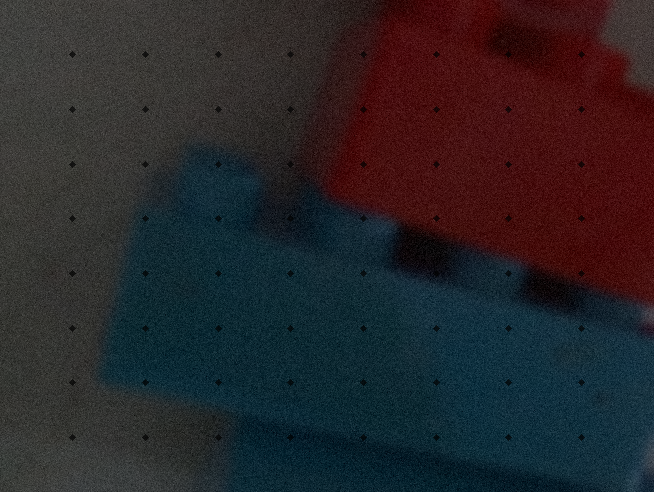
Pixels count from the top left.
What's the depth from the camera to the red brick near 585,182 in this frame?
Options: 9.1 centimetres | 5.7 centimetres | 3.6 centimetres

9.1 centimetres

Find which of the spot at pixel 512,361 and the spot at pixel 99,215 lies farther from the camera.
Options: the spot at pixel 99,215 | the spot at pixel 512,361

the spot at pixel 99,215

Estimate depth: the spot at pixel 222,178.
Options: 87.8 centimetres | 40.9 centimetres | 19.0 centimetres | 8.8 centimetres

8.8 centimetres

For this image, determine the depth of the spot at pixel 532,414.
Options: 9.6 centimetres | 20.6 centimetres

9.6 centimetres

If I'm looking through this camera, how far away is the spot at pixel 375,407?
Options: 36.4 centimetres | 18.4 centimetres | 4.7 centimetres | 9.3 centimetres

9.3 centimetres

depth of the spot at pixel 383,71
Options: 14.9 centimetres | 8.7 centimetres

8.7 centimetres

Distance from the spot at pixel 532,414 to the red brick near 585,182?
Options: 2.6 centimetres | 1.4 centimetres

2.6 centimetres

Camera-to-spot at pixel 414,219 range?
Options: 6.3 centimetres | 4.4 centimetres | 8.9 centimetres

8.9 centimetres

